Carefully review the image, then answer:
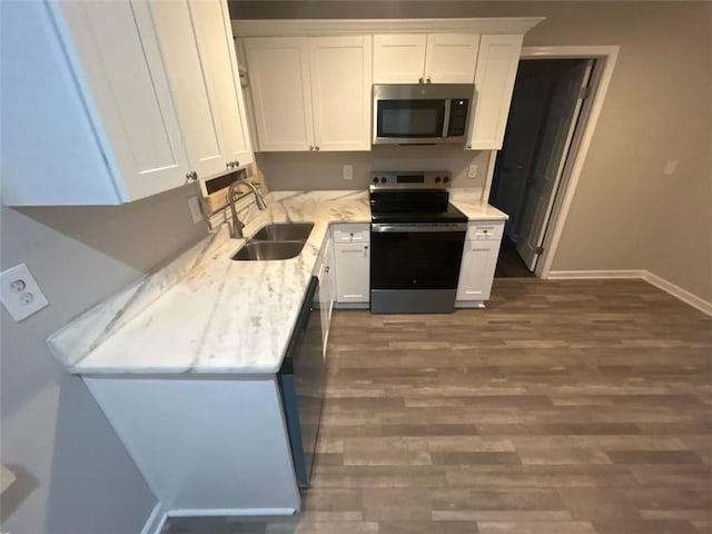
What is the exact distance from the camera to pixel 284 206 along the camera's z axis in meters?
2.63

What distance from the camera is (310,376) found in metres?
1.28

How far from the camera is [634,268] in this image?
3076 mm

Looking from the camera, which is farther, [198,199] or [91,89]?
[198,199]

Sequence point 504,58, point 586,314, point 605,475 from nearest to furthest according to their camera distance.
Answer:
point 605,475 < point 504,58 < point 586,314

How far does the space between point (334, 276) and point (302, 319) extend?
1.34m

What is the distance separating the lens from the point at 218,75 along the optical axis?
4.16 ft

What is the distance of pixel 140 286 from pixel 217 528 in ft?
3.53

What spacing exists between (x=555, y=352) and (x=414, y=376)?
3.65 ft

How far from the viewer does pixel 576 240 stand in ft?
9.78

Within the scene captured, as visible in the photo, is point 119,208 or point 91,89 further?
point 119,208

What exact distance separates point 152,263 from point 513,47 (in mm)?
2617

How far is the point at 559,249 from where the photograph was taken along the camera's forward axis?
119 inches

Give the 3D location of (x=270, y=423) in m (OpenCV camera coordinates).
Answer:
(-0.29, 0.53, 0.98)

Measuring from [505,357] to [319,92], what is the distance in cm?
239

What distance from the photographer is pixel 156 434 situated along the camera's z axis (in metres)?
1.03

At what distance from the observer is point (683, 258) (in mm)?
2744

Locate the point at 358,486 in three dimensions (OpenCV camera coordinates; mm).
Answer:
(13, 1035, 1355)

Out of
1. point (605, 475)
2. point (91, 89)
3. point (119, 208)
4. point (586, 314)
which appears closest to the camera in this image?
point (91, 89)

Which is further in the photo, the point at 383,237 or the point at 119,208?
the point at 383,237

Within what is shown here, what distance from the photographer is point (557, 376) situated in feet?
6.34

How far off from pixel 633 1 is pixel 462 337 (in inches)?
114

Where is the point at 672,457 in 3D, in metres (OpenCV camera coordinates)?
(1.60, 0.97, 1.46)
